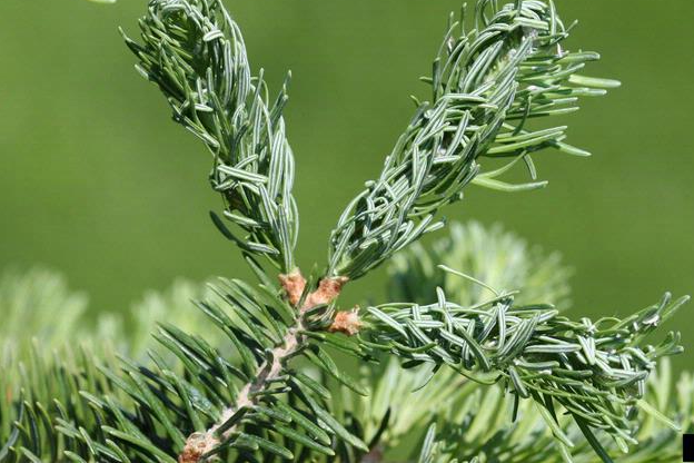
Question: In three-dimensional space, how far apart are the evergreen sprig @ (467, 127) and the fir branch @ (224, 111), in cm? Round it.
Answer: 5 cm

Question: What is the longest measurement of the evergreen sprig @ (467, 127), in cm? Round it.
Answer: 8 cm

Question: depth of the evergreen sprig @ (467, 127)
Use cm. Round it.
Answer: 34 cm

